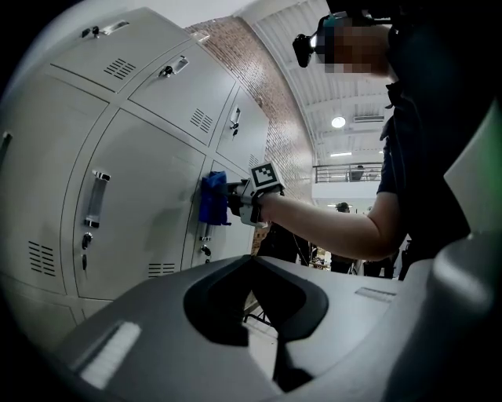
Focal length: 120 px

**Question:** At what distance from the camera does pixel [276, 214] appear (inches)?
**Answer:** 10.8 inches.

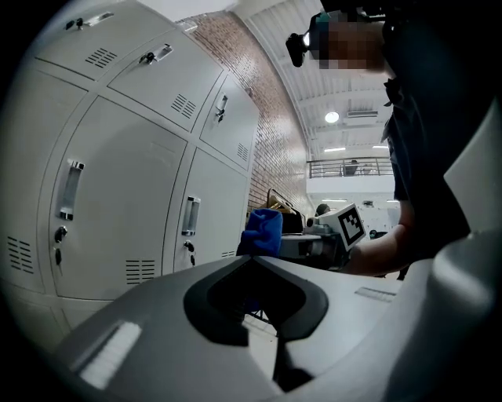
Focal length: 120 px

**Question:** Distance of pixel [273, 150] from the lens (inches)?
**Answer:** 72.9 inches.

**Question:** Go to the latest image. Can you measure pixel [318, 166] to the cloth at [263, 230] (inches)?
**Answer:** 208.0 inches.

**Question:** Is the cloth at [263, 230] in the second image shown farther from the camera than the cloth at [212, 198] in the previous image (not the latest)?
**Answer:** No.

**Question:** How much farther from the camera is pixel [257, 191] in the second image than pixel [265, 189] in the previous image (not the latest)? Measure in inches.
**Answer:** 45.4 inches.

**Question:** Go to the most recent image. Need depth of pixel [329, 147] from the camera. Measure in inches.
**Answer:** 167.3 inches.

